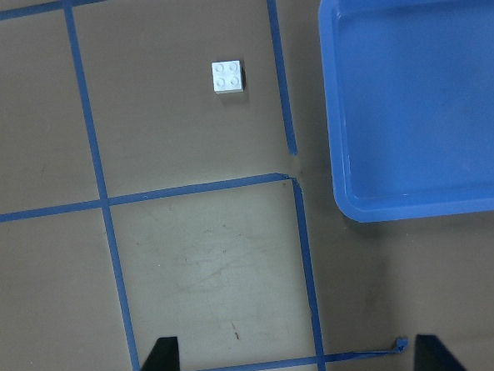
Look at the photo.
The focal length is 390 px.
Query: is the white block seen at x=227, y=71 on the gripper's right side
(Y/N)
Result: N.
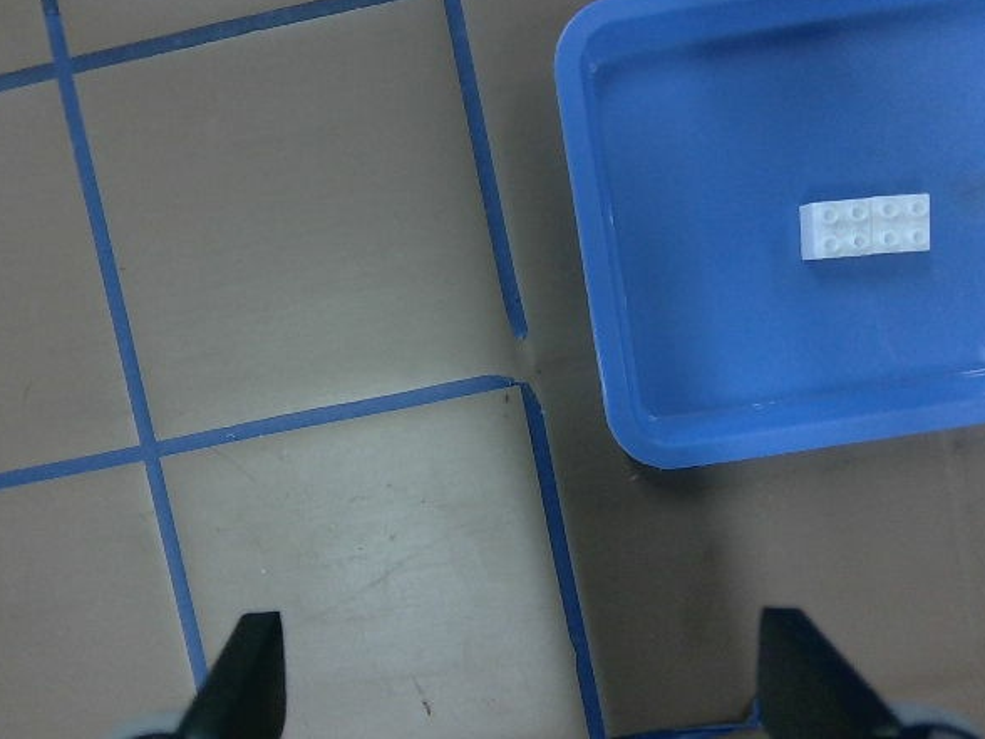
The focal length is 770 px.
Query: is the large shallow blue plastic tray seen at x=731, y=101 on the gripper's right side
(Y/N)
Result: Y.
